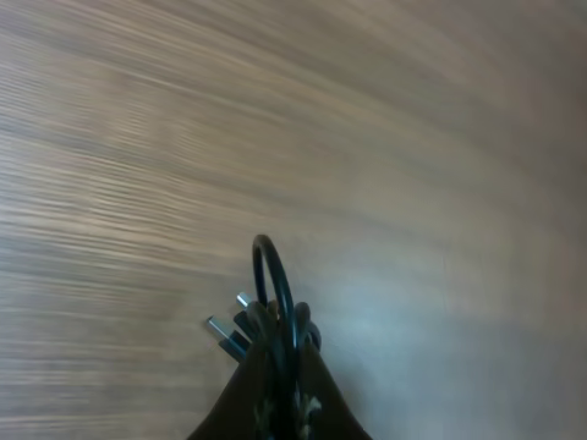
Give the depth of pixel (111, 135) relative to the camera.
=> The estimated depth of pixel (111, 135) from the camera is 0.216m.
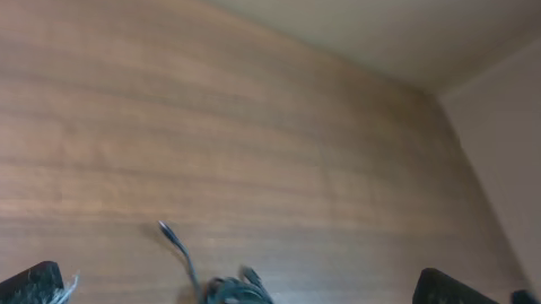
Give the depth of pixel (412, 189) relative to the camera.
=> The estimated depth of pixel (412, 189) from the camera is 0.716m.
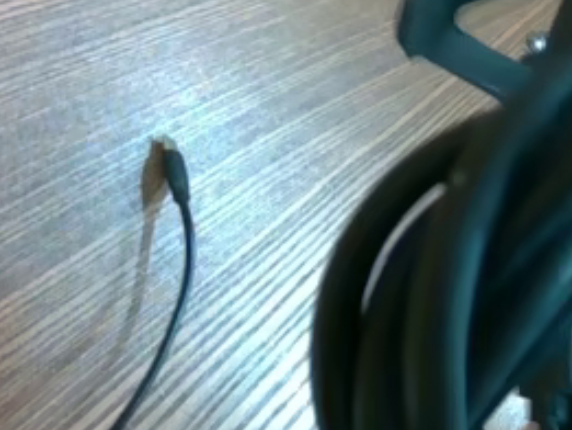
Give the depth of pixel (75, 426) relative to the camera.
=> The estimated depth of pixel (75, 426) from the camera is 0.253m.
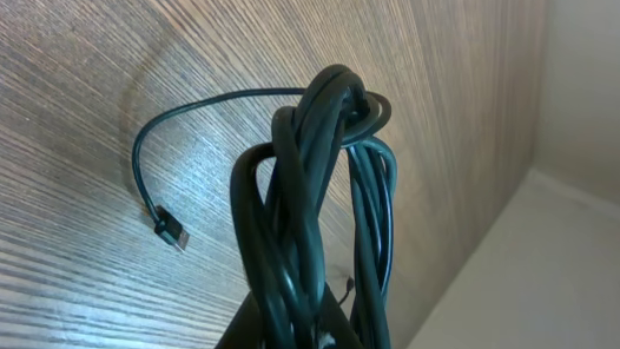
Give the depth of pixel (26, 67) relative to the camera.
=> The estimated depth of pixel (26, 67) from the camera is 0.145m.
